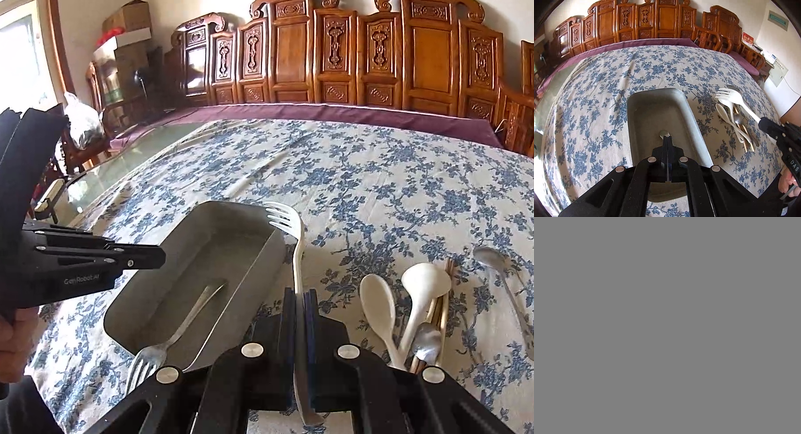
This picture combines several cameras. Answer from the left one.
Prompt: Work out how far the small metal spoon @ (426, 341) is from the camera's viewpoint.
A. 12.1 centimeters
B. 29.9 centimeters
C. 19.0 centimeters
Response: C

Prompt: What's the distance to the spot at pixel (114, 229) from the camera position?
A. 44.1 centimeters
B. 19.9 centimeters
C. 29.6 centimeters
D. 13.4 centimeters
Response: A

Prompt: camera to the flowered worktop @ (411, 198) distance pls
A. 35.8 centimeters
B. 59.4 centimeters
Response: A

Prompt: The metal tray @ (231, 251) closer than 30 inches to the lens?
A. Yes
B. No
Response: A

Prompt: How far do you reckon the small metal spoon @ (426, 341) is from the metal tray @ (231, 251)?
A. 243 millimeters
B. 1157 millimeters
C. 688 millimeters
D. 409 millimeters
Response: A

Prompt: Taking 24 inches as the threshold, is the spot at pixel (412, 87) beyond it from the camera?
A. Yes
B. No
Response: A

